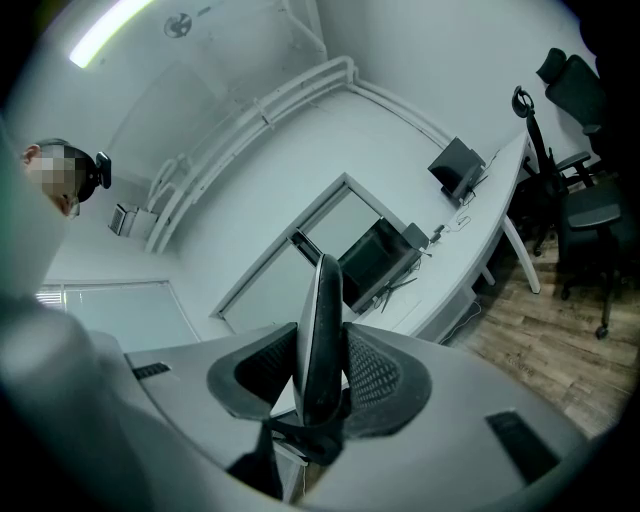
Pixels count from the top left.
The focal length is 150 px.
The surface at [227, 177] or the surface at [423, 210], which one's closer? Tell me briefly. The surface at [423, 210] is in front.
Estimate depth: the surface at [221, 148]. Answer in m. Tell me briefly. The camera is 1.20 m from the surface at [221, 148].
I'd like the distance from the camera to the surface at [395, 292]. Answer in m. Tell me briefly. Its depth is about 0.99 m.
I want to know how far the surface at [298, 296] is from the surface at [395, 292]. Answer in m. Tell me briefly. ~0.88 m
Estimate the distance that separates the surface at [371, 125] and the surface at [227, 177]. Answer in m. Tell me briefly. 1.74 m
